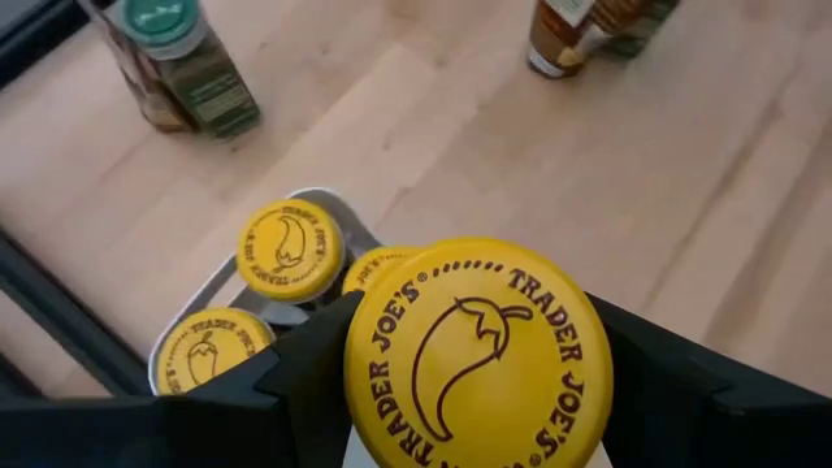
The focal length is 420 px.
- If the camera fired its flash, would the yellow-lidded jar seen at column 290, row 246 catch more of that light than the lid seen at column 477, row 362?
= no
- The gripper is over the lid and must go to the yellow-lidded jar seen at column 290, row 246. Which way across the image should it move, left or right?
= left
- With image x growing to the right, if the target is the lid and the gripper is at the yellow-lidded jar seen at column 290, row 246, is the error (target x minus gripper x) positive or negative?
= positive
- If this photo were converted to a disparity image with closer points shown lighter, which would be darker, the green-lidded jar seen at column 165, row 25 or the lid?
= the green-lidded jar
